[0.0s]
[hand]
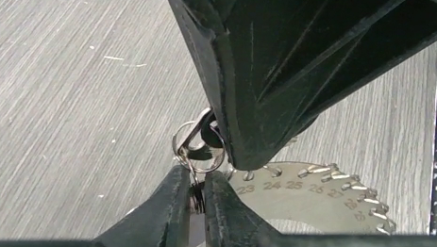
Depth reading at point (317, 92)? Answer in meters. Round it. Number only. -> 0.12
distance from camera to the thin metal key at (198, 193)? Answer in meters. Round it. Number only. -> 0.11
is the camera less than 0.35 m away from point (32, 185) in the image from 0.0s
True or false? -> true
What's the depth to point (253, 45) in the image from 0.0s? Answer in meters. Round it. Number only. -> 0.09
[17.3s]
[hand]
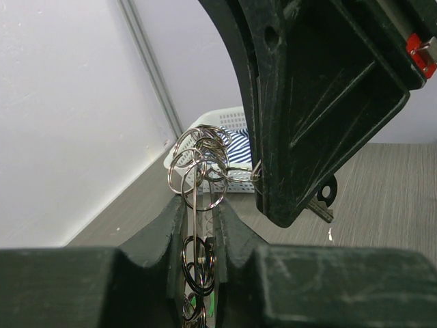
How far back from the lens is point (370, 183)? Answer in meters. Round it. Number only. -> 0.57
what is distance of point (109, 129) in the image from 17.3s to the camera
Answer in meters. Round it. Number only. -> 0.79
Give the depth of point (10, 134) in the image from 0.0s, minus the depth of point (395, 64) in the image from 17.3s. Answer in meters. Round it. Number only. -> 0.18
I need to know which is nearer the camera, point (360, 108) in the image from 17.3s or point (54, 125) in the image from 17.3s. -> point (360, 108) in the image from 17.3s
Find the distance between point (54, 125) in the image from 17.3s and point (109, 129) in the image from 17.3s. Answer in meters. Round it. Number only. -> 0.15
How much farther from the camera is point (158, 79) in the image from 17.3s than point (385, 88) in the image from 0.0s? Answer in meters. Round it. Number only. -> 0.56
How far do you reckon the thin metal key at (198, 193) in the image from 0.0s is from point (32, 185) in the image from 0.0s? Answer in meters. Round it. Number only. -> 0.21
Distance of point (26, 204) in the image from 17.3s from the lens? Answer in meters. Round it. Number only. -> 0.63
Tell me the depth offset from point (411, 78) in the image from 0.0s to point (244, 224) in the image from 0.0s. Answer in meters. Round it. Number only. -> -0.25
